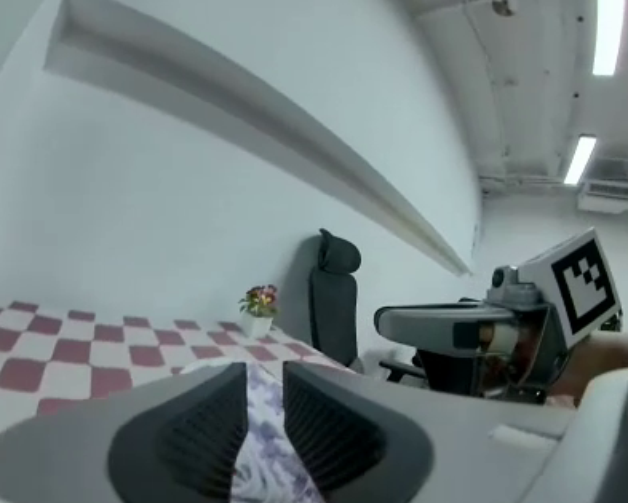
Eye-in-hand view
pixel (371, 209) observed depth ... 1.41 m
pixel (219, 248) observed depth ... 0.73 m
pixel (315, 189) observed depth ... 1.03 m
pixel (422, 53) observed depth ... 1.60 m
pixel (478, 179) observed depth ... 3.80 m
pixel (449, 219) observed depth ... 2.28 m
straight-line distance pixel (422, 53) to pixel (440, 310) ... 2.31 m
